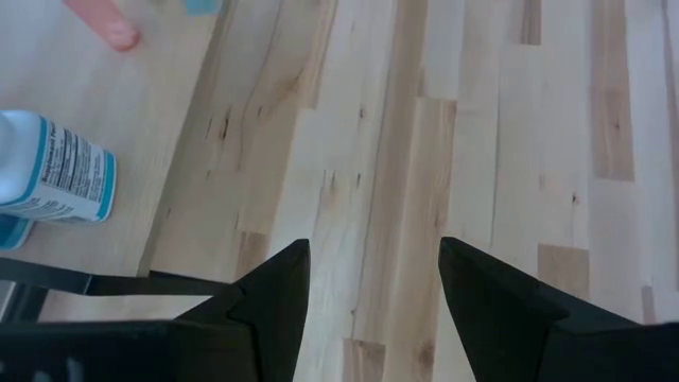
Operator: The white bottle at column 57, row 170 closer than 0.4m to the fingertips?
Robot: yep
